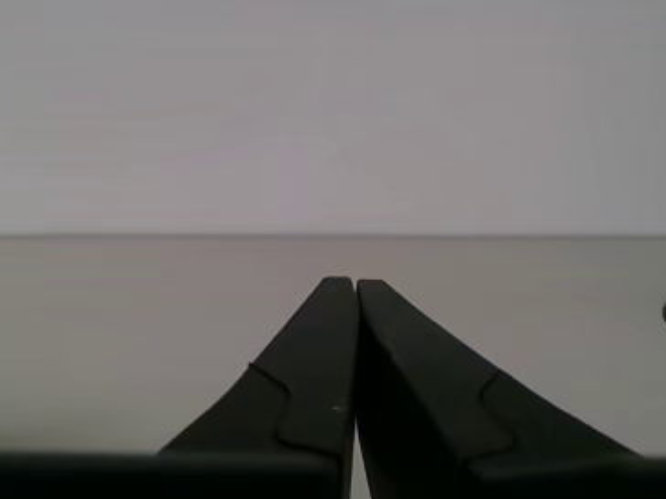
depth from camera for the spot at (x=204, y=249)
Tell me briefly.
Estimated at 63.1 cm.
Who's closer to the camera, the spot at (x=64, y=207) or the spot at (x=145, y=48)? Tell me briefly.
Should be the spot at (x=145, y=48).
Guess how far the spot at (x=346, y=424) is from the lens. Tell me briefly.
Depth: 6.7 cm.
